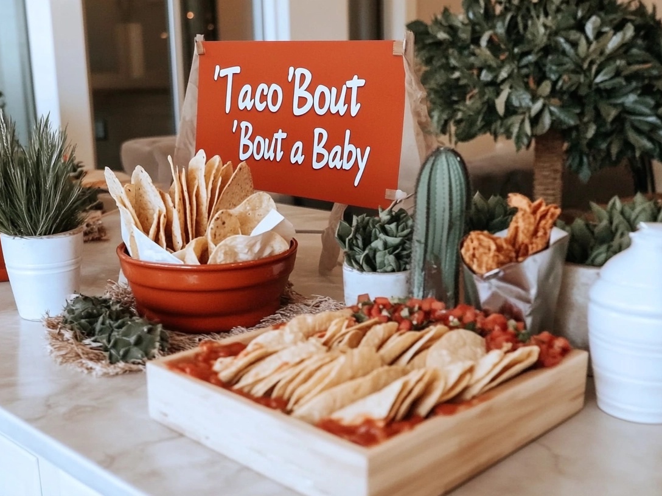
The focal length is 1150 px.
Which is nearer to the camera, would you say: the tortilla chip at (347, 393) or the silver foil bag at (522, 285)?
tortilla chip
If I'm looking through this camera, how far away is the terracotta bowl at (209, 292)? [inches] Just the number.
55.6
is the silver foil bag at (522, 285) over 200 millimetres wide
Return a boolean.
False
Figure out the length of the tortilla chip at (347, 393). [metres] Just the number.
0.116
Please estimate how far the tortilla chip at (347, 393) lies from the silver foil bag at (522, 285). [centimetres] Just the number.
27.5
